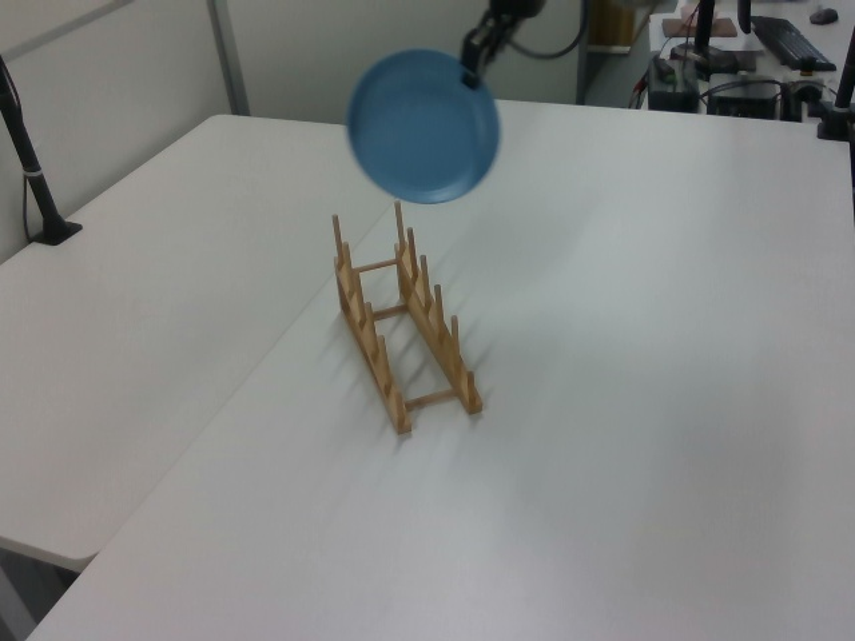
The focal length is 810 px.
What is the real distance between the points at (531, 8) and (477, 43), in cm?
7.1
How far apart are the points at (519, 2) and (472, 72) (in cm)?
12.5
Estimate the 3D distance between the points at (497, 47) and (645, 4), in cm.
22.2
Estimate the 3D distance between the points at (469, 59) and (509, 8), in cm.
8.8
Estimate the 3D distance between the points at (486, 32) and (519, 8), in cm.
4.6
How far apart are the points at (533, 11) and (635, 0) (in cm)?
16.6
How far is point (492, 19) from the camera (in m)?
0.947
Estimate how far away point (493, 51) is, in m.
0.992
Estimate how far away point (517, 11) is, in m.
0.931
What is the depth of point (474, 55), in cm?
96.8
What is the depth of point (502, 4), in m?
0.928
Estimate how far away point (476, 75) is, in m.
1.034
